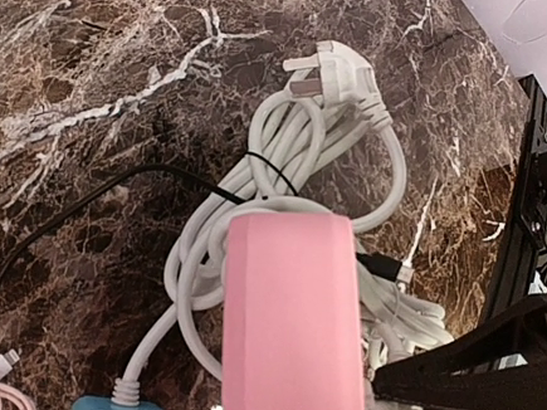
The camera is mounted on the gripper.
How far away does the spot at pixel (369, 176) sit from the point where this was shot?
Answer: Around 32.2 centimeters.
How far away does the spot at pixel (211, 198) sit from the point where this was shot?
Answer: Around 22.3 centimeters.
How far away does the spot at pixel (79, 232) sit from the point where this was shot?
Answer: Around 20.3 centimeters.
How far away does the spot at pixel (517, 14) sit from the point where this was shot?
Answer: Around 55.2 centimeters.
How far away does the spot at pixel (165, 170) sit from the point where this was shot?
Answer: Around 23.6 centimeters.
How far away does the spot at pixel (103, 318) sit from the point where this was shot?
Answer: Around 19.9 centimeters.
